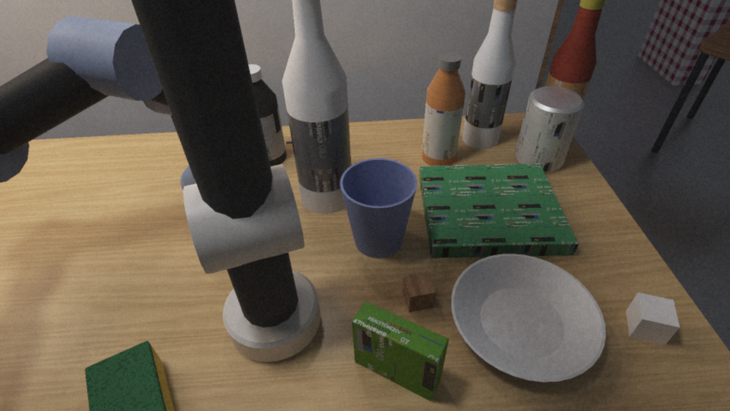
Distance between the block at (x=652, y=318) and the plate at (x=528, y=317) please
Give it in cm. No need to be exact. 12 centimeters
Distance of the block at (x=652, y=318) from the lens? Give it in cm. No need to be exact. 45 centimeters
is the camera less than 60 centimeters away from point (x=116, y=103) no
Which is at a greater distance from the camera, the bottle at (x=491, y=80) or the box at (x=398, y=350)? the bottle
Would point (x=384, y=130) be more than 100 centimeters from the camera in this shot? no
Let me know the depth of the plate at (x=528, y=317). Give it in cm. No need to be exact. 49 centimeters
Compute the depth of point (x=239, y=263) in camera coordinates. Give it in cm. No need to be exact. 37 centimeters
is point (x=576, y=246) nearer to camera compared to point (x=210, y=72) no
